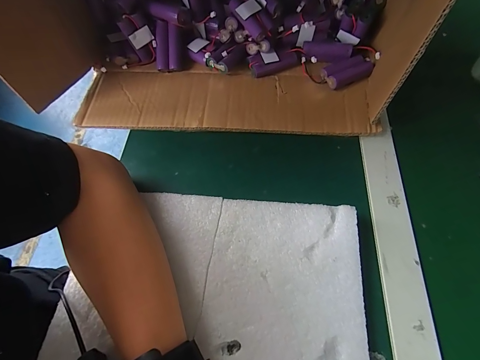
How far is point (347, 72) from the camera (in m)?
0.356
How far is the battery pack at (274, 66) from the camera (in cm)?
38.2
